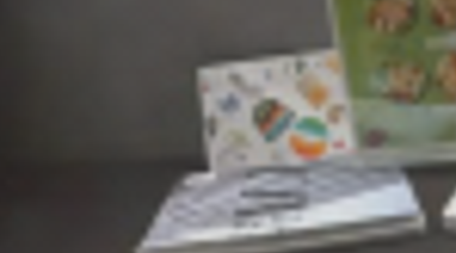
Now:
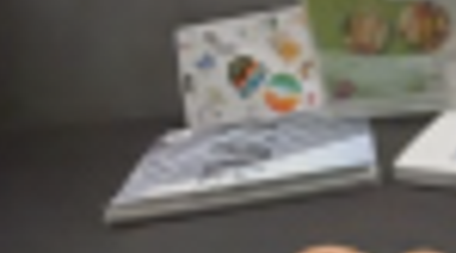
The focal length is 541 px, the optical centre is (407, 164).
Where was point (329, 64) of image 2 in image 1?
[361, 111]
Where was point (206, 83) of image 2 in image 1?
[230, 125]
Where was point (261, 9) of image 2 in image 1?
[289, 51]
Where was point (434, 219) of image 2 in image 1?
out of view
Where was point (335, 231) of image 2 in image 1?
out of view
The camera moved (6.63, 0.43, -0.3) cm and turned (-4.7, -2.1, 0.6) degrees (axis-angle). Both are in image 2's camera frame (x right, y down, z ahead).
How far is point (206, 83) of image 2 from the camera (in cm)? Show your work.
In image 1: (230, 125)
Lens distortion: too large to triangulate
Depth by eye ≈ 72.9 cm
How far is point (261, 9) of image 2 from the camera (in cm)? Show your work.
In image 1: (289, 51)
Lens distortion: too large to triangulate
Depth by eye ≈ 73.2 cm
